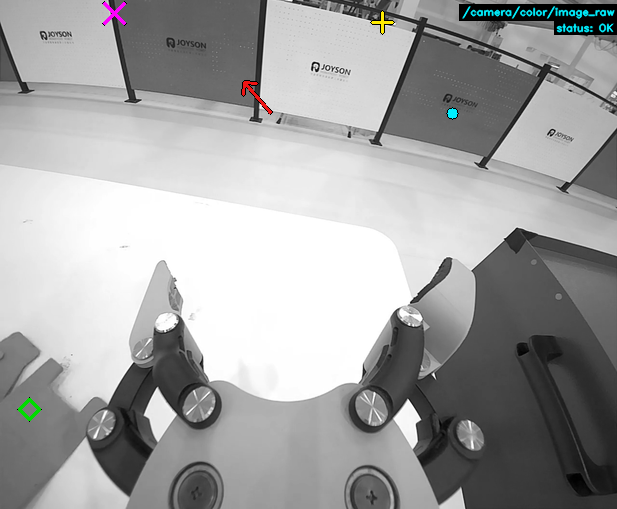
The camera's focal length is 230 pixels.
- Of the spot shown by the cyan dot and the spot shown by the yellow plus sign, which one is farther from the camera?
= spot shown by the cyan dot
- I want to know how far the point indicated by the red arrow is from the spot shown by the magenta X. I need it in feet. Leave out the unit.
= 4.1
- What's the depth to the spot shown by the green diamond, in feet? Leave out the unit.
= 0.7
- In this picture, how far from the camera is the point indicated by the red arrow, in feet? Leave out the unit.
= 7.4
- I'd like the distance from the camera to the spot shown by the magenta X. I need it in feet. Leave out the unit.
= 6.2
